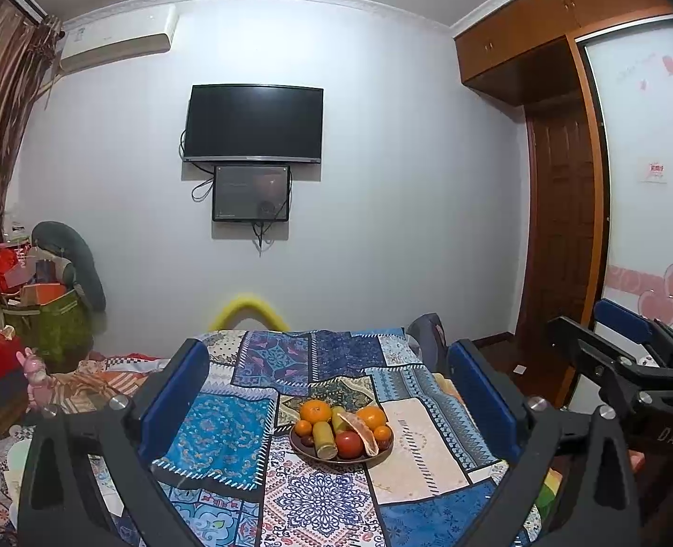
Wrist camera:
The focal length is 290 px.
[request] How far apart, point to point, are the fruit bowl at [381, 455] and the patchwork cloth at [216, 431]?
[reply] 0.31 meters
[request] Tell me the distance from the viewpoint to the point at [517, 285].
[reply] 2.08 meters
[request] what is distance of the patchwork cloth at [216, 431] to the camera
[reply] 0.45 meters
